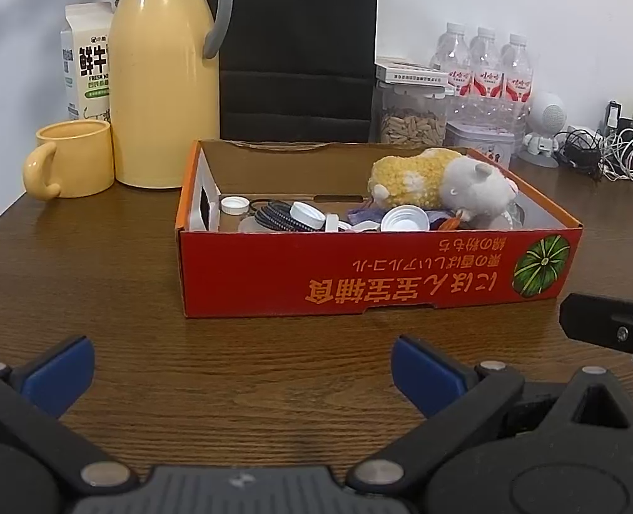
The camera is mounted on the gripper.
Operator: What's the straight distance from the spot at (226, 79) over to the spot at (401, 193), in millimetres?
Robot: Estimated: 353mm.
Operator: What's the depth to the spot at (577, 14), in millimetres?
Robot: It's 724mm away.
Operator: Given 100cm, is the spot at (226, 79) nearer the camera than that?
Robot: Yes
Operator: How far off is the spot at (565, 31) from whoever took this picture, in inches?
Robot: Roughly 29.1in from the viewpoint.
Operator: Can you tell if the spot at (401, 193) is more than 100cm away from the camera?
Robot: No
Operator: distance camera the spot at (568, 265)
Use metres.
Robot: Roughly 0.368m.
